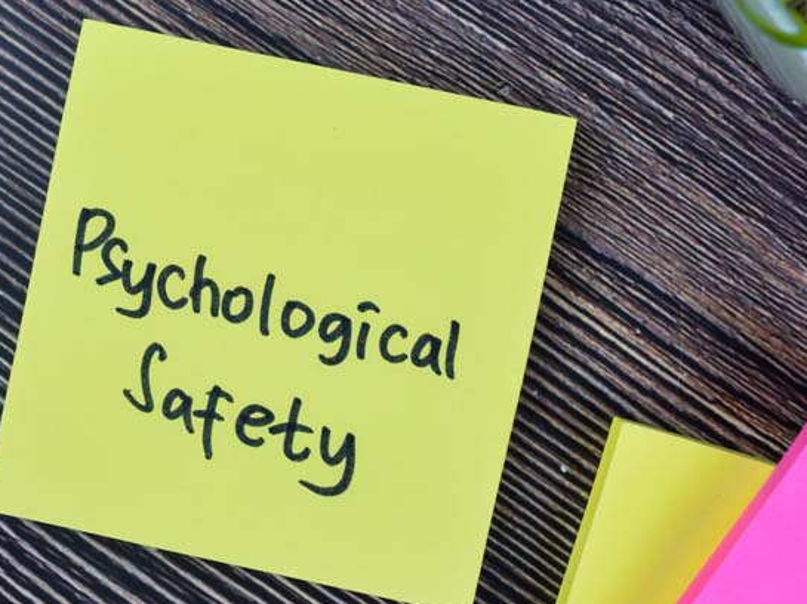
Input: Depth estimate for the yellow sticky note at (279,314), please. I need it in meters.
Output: 0.21 m
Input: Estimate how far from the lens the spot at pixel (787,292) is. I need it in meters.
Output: 0.20 m
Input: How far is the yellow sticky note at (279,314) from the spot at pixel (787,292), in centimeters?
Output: 8 cm
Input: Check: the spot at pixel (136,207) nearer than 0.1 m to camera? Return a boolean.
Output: false
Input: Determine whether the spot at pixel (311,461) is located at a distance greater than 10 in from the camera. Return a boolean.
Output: false
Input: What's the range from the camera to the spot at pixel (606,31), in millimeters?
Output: 202 mm
